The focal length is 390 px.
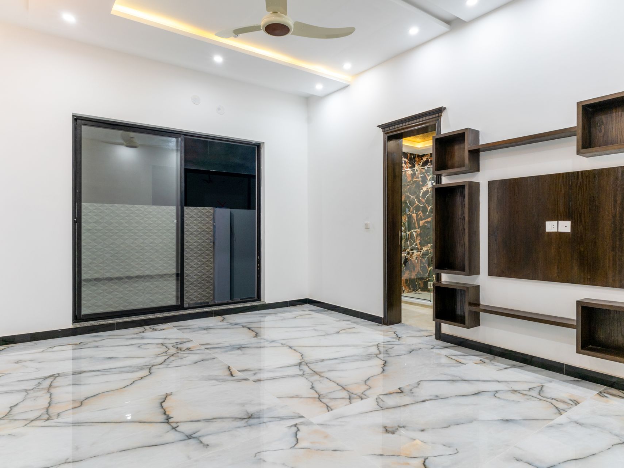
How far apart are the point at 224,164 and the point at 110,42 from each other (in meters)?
1.79

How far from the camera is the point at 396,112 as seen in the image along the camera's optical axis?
438 centimetres

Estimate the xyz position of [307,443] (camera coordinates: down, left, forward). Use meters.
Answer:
(1.06, 0.02, 1.98)

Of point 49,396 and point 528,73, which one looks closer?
point 49,396

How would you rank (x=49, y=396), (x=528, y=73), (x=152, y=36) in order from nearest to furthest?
1. (x=49, y=396)
2. (x=528, y=73)
3. (x=152, y=36)

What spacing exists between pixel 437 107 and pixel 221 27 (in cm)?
227

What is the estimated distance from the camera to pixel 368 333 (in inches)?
161

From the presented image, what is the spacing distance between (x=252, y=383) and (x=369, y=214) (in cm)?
261

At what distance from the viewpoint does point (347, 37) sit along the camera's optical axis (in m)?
3.99

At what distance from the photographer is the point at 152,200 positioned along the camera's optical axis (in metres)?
4.50

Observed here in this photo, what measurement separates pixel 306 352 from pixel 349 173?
8.01 ft

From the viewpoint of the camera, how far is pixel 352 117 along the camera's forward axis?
4956 mm

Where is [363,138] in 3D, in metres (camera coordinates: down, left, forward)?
(-1.17, -0.63, 4.79)

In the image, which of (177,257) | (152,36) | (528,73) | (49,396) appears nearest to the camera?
(49,396)

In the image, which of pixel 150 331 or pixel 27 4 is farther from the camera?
pixel 150 331

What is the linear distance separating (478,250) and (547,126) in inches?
45.1

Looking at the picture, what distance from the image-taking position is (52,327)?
3843mm

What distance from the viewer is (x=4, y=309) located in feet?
11.9

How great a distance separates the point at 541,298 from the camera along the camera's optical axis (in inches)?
122

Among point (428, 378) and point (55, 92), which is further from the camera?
point (55, 92)

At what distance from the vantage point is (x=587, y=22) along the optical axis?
283 cm

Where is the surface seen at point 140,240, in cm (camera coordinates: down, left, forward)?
(8, 194, 442)

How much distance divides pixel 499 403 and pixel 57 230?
4115 mm
